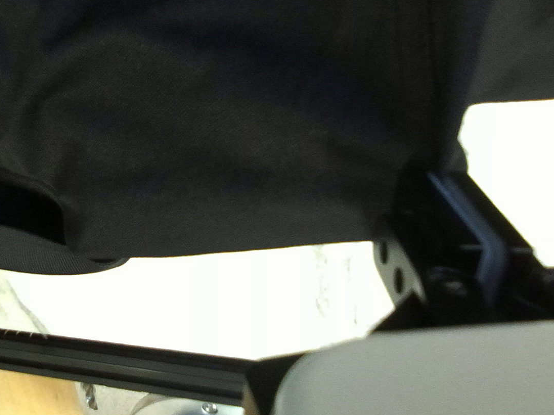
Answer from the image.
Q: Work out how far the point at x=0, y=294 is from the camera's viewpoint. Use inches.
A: 12.1 in
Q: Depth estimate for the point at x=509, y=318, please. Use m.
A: 0.118 m
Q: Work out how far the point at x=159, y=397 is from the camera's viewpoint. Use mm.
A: 338 mm
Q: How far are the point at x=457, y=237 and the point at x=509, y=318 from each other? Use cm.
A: 1.9 cm
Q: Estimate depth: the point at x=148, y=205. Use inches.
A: 7.8 in
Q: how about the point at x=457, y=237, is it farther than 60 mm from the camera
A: yes
